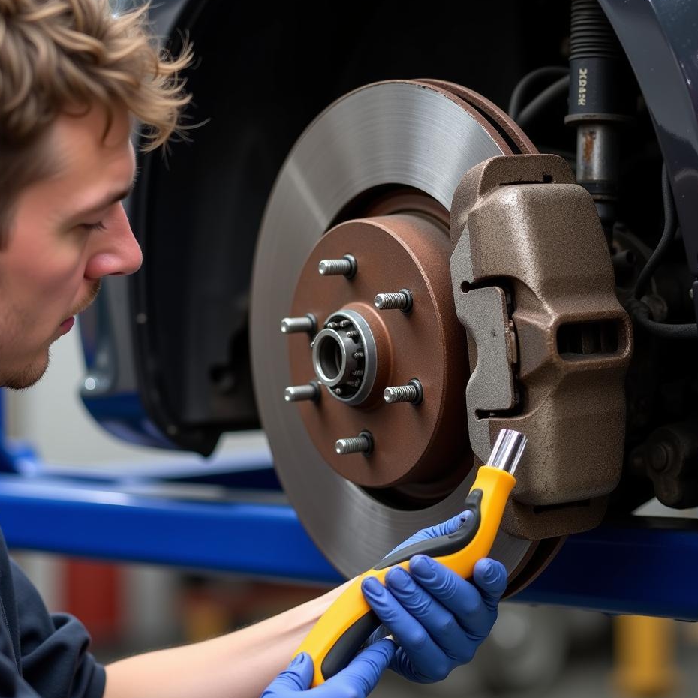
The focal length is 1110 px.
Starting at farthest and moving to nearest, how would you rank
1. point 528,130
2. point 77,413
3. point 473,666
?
point 77,413 → point 473,666 → point 528,130

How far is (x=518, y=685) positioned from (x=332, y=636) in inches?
103

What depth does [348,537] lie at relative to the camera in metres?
0.98

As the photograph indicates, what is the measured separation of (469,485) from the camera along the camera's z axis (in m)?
0.85

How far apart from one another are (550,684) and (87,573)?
1506 millimetres

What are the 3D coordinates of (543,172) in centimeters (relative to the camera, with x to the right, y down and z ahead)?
(14, -13, 80)

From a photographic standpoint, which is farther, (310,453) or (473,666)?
(473,666)

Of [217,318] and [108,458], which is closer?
[217,318]

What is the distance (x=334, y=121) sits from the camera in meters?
0.96

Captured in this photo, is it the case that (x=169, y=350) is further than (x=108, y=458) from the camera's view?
No

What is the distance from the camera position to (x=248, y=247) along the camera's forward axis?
131 centimetres

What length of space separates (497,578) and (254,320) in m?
0.42

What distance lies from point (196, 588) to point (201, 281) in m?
2.59

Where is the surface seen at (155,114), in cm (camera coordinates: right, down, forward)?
(-14, -17, 79)

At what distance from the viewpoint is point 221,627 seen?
3.58 meters

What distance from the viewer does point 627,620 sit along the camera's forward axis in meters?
3.40

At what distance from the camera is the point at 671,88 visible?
2.44 feet

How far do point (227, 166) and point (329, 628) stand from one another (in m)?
0.65

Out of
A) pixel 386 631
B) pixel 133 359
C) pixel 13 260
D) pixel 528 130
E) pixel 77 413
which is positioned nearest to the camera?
pixel 13 260

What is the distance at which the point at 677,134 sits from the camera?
74 centimetres

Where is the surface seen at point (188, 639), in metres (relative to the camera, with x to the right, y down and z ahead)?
(-0.52, 0.94, 3.59)

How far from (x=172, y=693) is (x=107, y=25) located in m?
0.55

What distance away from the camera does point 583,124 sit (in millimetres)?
880
